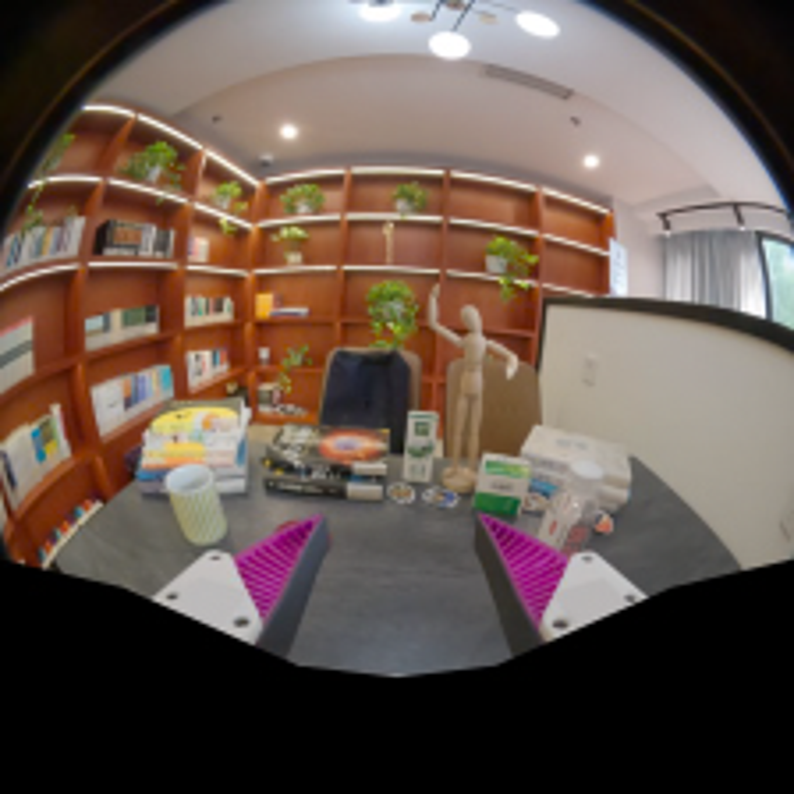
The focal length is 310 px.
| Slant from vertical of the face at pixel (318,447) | 87° |
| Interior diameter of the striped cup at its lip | 3.0 inches |
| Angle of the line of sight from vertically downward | 72° |
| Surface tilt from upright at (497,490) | 3° |
